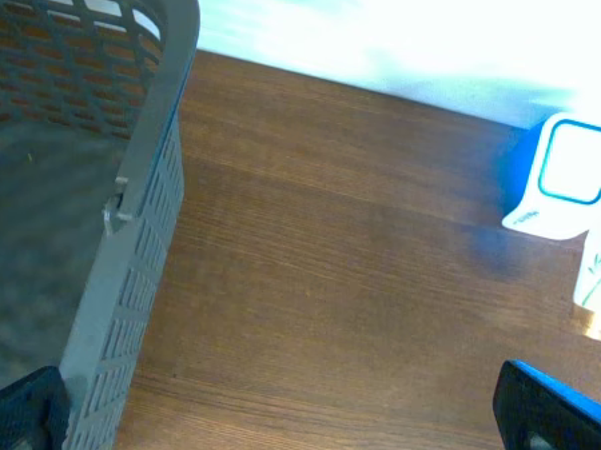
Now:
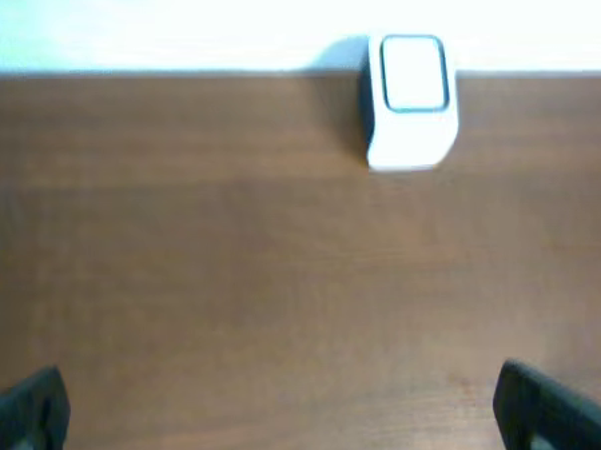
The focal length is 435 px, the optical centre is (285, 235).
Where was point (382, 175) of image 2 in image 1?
[510, 232]
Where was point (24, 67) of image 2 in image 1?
[229, 49]
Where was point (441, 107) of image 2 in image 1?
[588, 202]
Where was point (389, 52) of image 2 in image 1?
[559, 137]
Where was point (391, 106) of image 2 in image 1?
[542, 188]
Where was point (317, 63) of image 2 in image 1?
[488, 114]
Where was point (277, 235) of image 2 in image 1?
[402, 262]
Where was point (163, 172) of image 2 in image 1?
[322, 179]
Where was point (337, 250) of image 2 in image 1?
[449, 290]
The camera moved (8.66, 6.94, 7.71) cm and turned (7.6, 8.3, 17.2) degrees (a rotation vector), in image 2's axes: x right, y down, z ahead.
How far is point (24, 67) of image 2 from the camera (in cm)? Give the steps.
Match in image 1: (229, 49)
Lens distortion: small
Corrected for the turn = (229, 49) rotated by (-7.6, -8.3, -17.2) degrees = (124, 141)
Parallax in x = 124 - 24 = 100 px
Pixels from centre = 124 - 285 = -161 px
Depth = (focal length · move right - pixels from centre · move ahead) / parallax = (435 · 8.66 - (-161) · 7.71) / 100 = (3767.1 - (-1241.31)) / 100 = 5008.41 / 100 = 50.1 cm
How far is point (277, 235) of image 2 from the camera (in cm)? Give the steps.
Match in image 1: (402, 262)
Lens distortion: small
Corrected for the turn = (402, 262) rotated by (-7.6, -8.3, -17.2) degrees = (350, 292)
Parallax in x = 350 - 277 = 73 px
Pixels from centre = 350 - 285 = 65 px
Depth = (focal length · move right - pixels from centre · move ahead) / parallax = (435 · 8.66 - 65 · 7.71) / 73 = (3767.1 - 501.15) / 73 = 3265.95 / 73 = 44.7 cm
